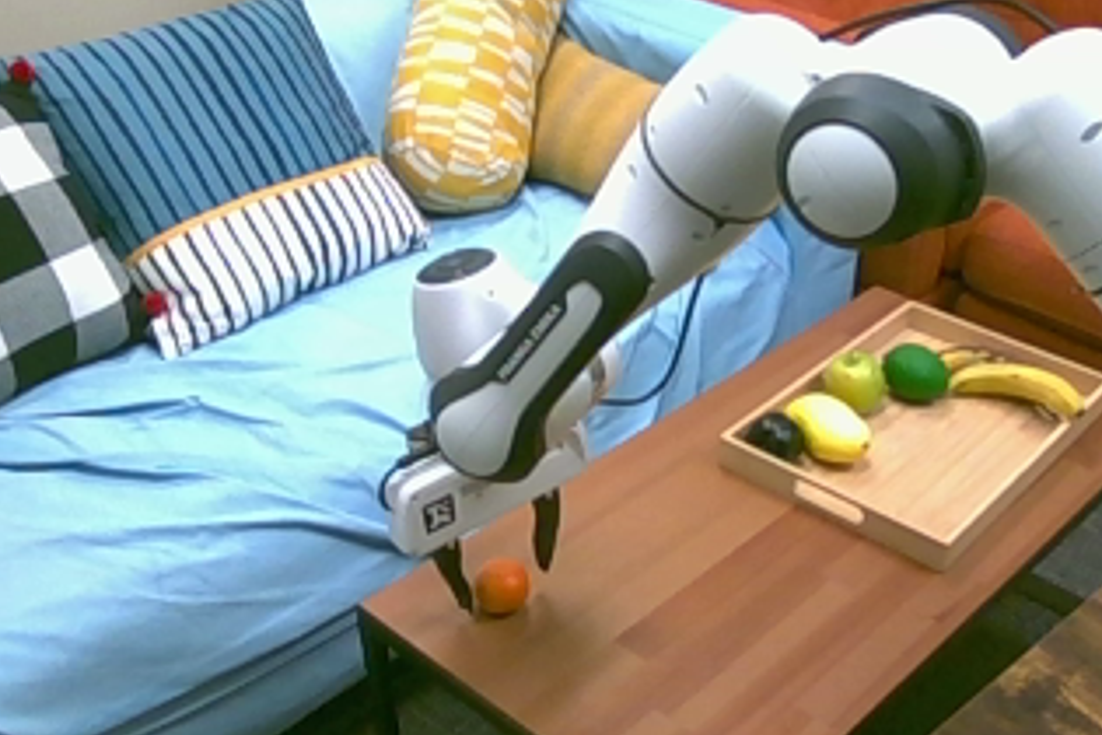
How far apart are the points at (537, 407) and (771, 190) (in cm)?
23.7
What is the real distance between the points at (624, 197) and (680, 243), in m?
0.05
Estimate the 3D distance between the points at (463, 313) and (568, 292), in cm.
17.7
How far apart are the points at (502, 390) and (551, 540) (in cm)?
33.0
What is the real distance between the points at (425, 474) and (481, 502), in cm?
6.6
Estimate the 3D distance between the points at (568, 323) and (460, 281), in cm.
16.7
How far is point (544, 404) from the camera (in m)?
1.02
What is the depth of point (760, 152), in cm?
89.8
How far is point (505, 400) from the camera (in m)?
1.03
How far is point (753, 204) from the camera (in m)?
0.93
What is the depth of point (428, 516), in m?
1.21
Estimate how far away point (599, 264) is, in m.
0.95
